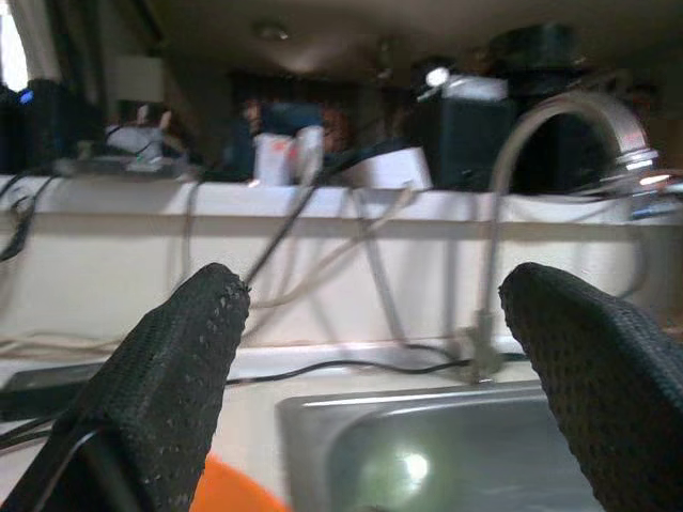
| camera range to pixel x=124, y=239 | 50.6 centimetres. |
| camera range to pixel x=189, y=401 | 7.1 centimetres. |
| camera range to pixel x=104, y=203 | 47.5 centimetres. |
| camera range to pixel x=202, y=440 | 7.5 centimetres. |
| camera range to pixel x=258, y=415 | 46.2 centimetres. |
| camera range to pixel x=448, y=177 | 64.2 centimetres. |
